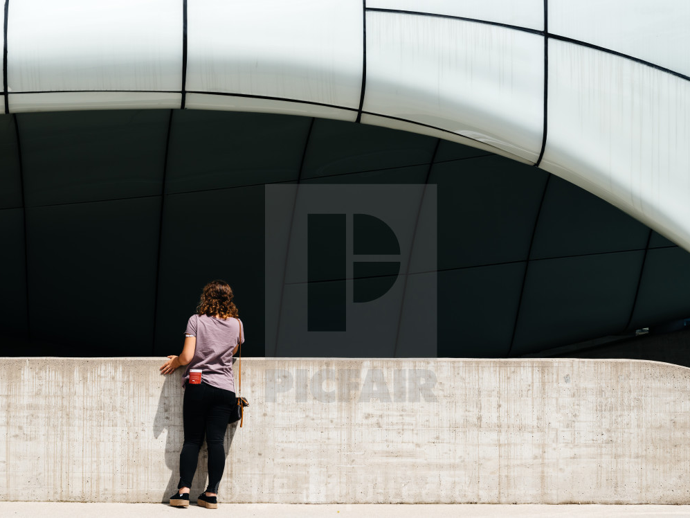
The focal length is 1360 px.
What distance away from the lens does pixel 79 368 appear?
1175 centimetres

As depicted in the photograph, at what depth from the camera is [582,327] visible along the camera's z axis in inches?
1018

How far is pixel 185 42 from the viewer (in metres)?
14.1

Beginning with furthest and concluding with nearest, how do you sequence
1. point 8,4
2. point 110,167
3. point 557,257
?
point 557,257 → point 110,167 → point 8,4

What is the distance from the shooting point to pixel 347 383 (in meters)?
12.0

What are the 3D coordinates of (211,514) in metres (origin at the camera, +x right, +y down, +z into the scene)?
(-1.08, 2.07, 11.01)

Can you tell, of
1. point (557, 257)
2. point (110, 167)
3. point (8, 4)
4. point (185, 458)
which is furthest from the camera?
point (557, 257)

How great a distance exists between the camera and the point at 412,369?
12.1 metres

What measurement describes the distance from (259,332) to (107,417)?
1211 centimetres

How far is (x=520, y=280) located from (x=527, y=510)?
13350mm

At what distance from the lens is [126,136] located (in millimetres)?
20016

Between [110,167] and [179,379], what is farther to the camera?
[110,167]

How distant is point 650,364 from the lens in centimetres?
1217

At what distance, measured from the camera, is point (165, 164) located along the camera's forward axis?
68.3 ft

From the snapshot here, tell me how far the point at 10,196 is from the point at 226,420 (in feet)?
35.2

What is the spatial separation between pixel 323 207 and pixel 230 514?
11.7 metres

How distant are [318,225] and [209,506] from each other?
11553 mm

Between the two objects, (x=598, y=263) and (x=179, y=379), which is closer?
(x=179, y=379)

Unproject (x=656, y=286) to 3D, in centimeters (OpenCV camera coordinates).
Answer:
(587, 51, 2563)

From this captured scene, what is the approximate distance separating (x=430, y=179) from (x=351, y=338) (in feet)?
10.7

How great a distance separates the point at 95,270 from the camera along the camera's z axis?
22.4 m

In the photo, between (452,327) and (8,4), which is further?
(452,327)

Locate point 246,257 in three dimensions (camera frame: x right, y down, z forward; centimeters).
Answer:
(-167, -2, 2296)
